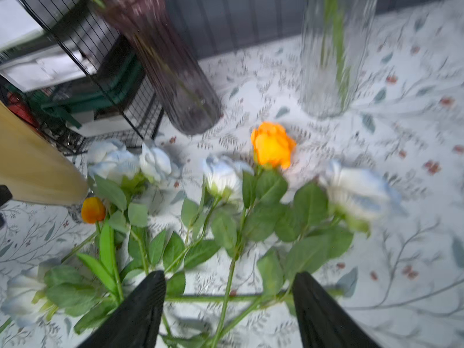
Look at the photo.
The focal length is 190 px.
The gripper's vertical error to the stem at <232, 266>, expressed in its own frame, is 0.11 metres down.
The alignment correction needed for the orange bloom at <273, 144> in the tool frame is 0.05 metres right and 0.00 metres up.
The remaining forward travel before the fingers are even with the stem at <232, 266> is 0.09 metres.
